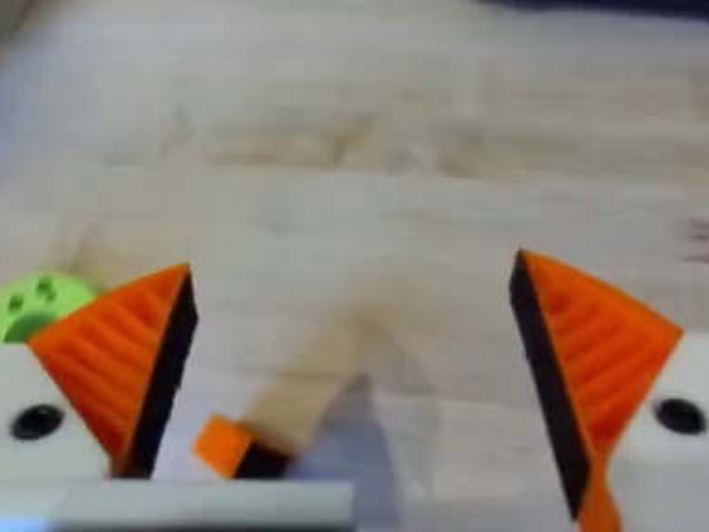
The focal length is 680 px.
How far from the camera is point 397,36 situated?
46.1cm

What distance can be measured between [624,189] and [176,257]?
0.900 feet

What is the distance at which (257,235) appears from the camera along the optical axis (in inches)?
16.46

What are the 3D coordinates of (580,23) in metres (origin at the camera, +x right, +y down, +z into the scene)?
(0.151, -0.162, 0.446)

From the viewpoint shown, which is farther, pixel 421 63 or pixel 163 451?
pixel 421 63

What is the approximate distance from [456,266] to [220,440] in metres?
0.17

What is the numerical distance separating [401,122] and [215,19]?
0.17m

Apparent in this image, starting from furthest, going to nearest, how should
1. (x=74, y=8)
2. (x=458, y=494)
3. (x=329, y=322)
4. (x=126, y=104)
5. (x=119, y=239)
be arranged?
(x=74, y=8), (x=126, y=104), (x=119, y=239), (x=329, y=322), (x=458, y=494)

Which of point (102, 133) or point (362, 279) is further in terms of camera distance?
point (102, 133)

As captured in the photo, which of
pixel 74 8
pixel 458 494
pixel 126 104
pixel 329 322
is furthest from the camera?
pixel 74 8

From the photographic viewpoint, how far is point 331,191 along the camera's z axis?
0.42 m

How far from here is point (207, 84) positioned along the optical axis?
465 millimetres

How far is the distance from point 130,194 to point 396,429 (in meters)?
0.23

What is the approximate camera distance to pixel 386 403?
1.225 ft

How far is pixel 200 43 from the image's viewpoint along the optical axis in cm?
48.0

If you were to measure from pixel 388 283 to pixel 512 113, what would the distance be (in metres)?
0.14

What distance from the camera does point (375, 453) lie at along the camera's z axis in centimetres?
36.5

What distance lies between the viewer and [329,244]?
410 mm

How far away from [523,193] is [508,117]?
5.4 centimetres

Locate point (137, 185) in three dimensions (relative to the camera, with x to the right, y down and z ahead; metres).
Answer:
(-0.143, -0.053, 0.441)

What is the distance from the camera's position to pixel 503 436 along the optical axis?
1.183ft

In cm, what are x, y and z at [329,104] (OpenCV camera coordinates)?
(-1.7, -10.8, 44.7)
